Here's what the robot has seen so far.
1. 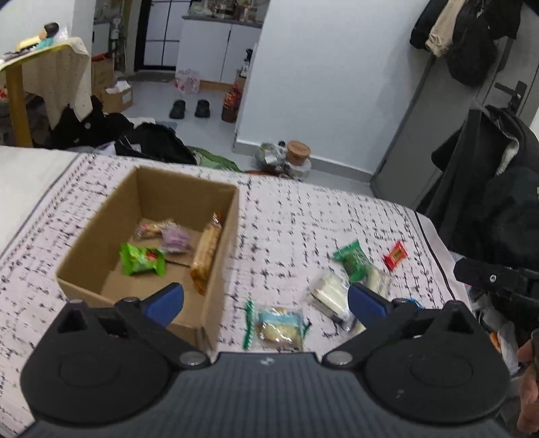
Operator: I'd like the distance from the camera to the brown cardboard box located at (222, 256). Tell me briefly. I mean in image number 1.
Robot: The depth is 25.2 centimetres.
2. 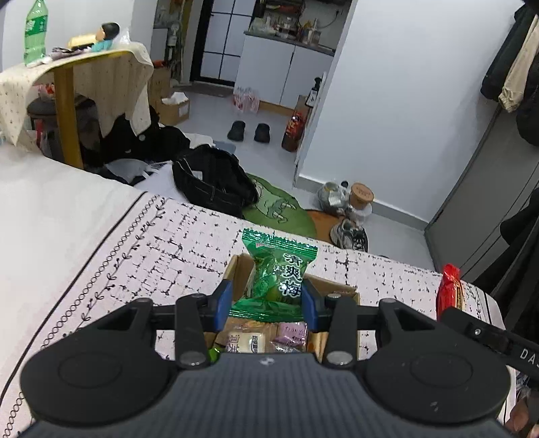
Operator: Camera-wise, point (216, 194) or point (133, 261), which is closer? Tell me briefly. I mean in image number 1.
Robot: That would be point (133, 261).
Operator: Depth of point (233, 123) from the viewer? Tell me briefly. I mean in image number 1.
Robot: It's 170.5 centimetres away.
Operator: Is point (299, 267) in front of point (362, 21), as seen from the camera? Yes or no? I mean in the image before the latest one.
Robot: yes
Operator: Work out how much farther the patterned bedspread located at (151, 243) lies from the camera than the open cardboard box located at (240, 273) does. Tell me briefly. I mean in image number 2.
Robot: It's 8.3 centimetres farther away.
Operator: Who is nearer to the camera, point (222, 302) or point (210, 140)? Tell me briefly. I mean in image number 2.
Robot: point (222, 302)
